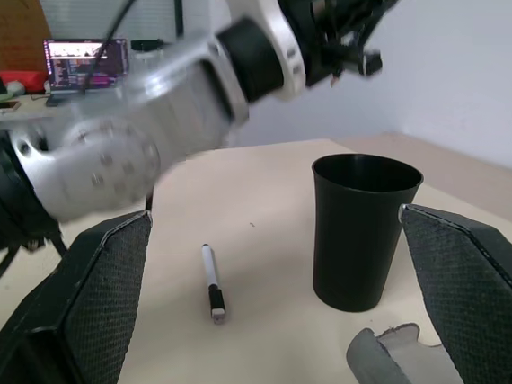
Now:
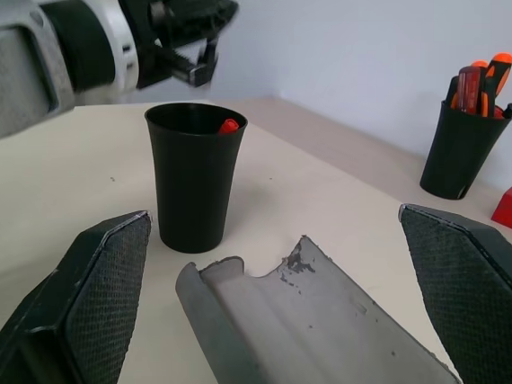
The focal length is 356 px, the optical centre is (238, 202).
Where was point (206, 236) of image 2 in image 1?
[365, 296]
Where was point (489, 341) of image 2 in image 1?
on the gripper
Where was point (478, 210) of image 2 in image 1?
out of view
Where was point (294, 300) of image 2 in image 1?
hidden
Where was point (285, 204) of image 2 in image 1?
hidden
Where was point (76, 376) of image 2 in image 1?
on the gripper
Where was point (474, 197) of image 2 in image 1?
out of view
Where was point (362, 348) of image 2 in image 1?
out of view
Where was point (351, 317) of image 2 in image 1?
out of view
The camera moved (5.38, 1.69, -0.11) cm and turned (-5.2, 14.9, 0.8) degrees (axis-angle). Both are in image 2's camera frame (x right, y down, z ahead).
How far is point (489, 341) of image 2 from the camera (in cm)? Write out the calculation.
Same point in image 1: it moves with the camera, so can't triangulate
Estimated depth ~ 6.6 cm
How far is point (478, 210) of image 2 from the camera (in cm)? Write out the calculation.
Same point in image 1: out of view, so can't triangulate
Estimated depth ~ 45.9 cm
